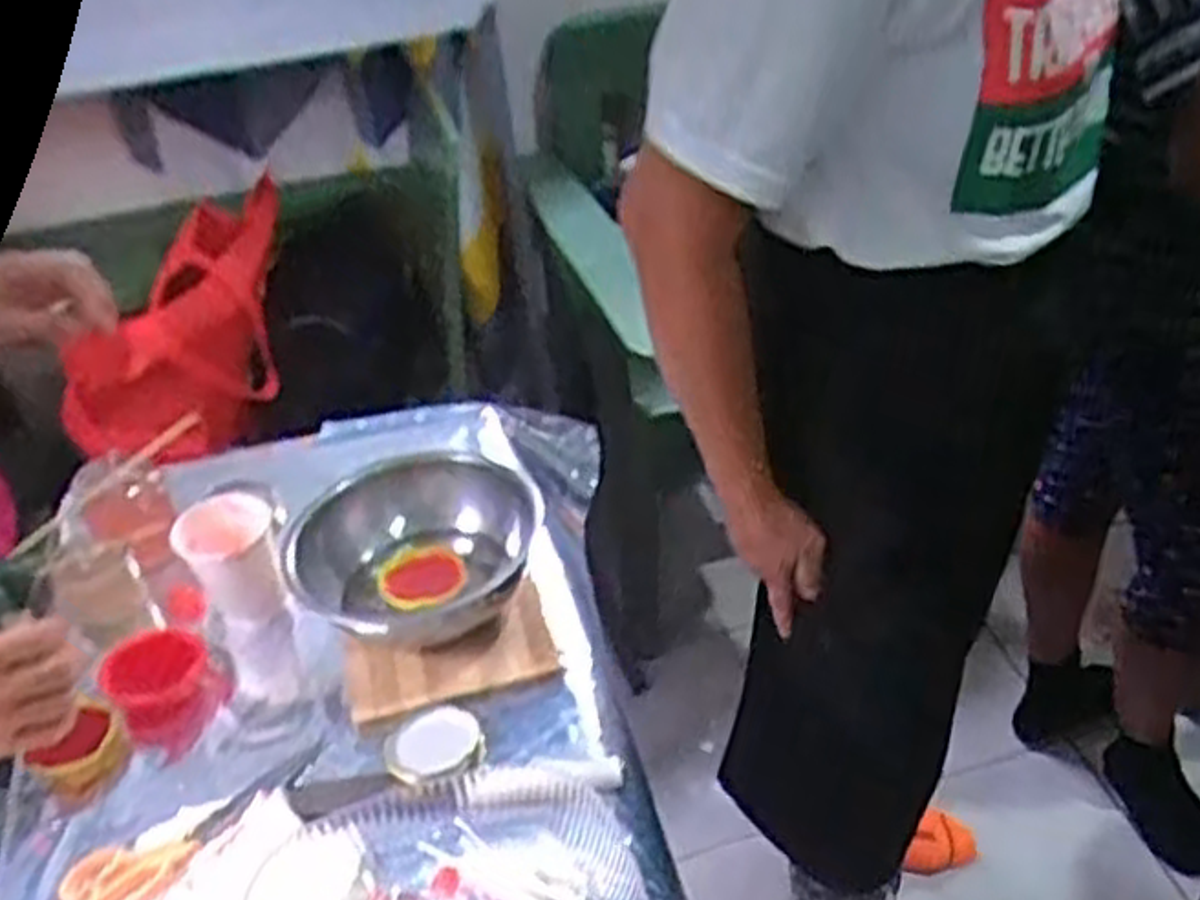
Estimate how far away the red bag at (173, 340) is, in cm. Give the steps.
Edges: (194, 205), (192, 459)
Real size: about 32.7 cm
Apparent size = sqrt((194 - 192)^2 + (459 - 205)^2) = 254 px
Focal length: about 1200 px
Distance from the camera = focal length * real size / apparent size = 1200 * 32.7 / 254 = 154.5 cm
